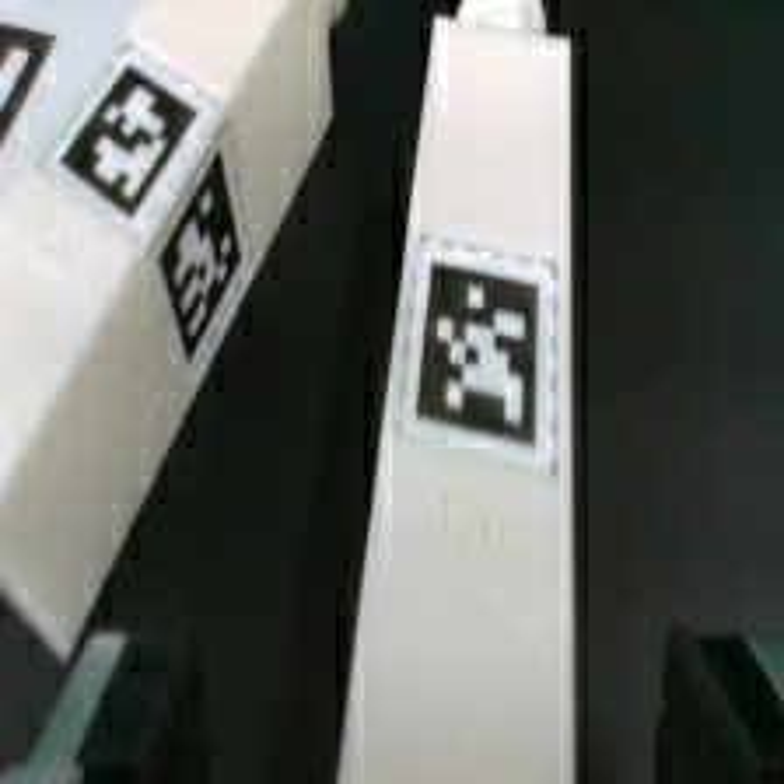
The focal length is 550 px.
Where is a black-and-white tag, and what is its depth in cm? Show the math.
Location: (481, 369)
Opposite edges: (412, 346), (555, 360)
Apparent size = √((555 − 412)² + (360 − 346)²) = 144 px
Real size ≈ 2.4 cm
Distance from the camera = focal length × real size / apparent size = 550 × 2.4 / 144 = 9.2 cm
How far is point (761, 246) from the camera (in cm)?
14.3
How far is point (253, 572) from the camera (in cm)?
11.3
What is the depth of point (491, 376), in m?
0.09
